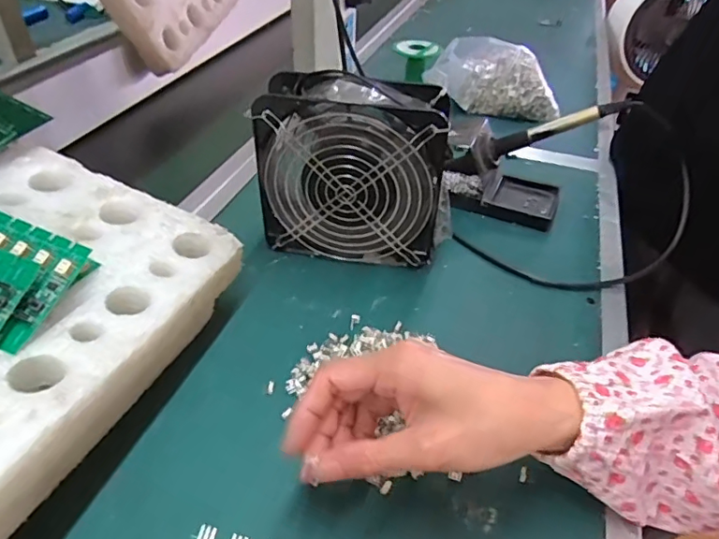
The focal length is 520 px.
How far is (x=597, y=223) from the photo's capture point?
21.24 inches

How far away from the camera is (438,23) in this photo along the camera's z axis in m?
1.112

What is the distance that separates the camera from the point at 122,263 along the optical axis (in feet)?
1.134

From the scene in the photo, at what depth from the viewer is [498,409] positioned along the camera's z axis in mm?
262

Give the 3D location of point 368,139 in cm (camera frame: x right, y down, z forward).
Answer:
(0.7, -9.8, 39.6)

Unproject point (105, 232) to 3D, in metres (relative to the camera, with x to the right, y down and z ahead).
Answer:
(-0.177, -0.026, 0.364)

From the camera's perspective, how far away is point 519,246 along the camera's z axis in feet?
1.647

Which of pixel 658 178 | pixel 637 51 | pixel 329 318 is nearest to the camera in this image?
pixel 329 318

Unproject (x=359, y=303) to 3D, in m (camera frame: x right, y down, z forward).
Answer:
(0.000, 0.029, 0.439)

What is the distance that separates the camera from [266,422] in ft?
1.150

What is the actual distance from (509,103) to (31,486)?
26.03 inches

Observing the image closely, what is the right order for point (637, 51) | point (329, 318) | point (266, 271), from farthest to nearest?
point (637, 51)
point (266, 271)
point (329, 318)

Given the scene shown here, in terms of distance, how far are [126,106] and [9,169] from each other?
320mm

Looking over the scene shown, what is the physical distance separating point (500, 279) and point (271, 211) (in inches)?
8.43

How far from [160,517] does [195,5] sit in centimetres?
66.7

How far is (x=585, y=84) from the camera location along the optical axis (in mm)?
971

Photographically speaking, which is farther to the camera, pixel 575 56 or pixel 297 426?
pixel 575 56

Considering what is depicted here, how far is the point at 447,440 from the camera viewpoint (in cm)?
25.8

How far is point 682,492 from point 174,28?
728 mm

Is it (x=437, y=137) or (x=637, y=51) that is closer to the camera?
(x=437, y=137)

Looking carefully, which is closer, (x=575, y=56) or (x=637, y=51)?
(x=575, y=56)

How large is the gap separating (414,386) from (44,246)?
0.225m

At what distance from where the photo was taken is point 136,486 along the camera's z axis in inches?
12.43
